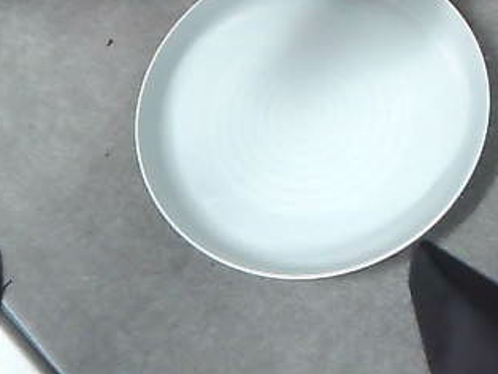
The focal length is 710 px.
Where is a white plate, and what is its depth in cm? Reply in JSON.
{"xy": [314, 100], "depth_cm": 38.7}
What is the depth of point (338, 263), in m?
0.34
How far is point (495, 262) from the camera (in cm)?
32.7
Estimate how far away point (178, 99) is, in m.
0.41
